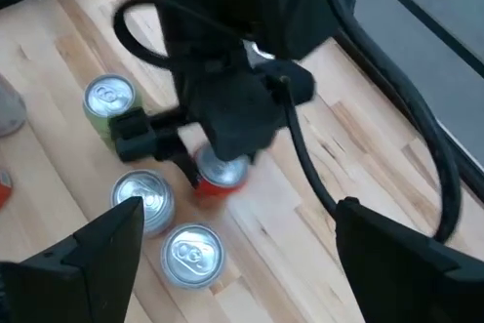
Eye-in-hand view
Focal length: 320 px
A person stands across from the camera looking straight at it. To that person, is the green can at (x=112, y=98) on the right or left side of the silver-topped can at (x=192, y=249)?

right

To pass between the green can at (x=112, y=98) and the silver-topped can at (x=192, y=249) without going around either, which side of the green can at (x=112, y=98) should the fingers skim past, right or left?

right

